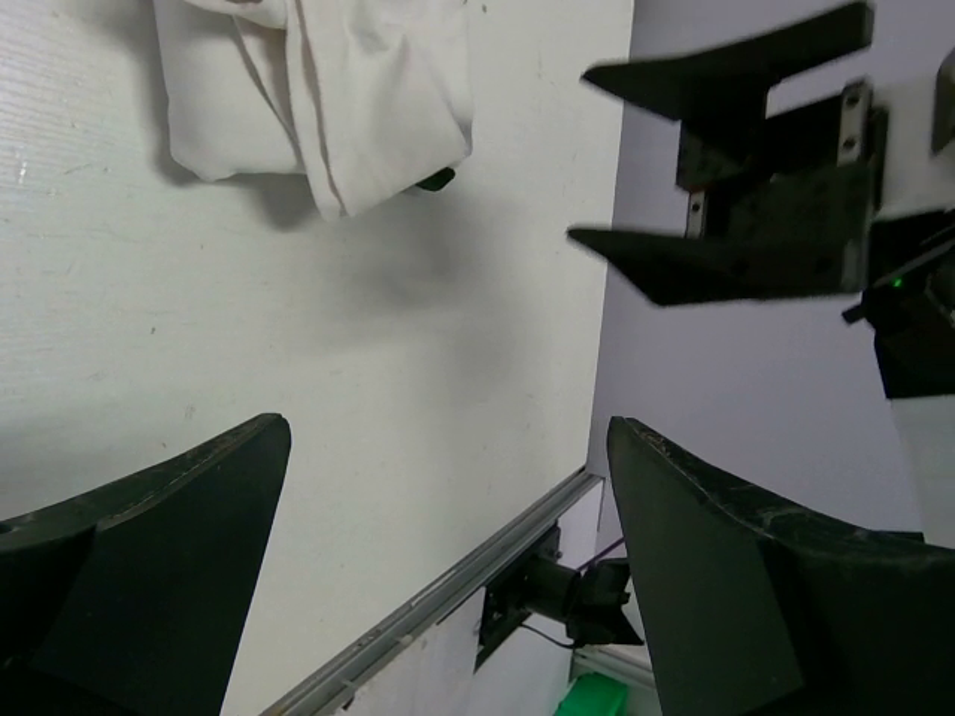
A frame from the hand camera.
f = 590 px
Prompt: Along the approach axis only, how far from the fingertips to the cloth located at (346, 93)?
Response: About 19.0 centimeters

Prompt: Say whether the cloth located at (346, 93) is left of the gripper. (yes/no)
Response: Yes

